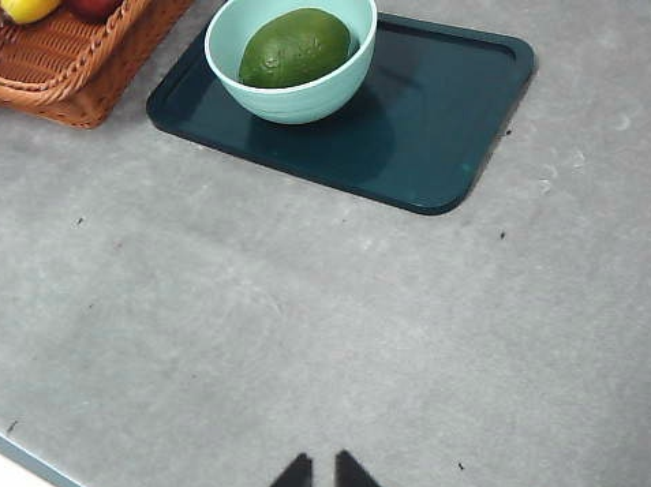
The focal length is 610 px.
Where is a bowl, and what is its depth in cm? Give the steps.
Location: (305, 102)
Edge pixels: (208, 62), (370, 62)
Span in the image = 370 - 208 = 162 px
True span ≈ 10.8 cm
Depth = focal length * true span / span in the image = 610 * 10.8 / 162 = 40.7 cm
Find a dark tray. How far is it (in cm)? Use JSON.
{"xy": [408, 143], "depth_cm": 43.4}
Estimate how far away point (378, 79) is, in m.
0.468
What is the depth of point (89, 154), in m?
0.486
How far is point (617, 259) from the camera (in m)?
0.371
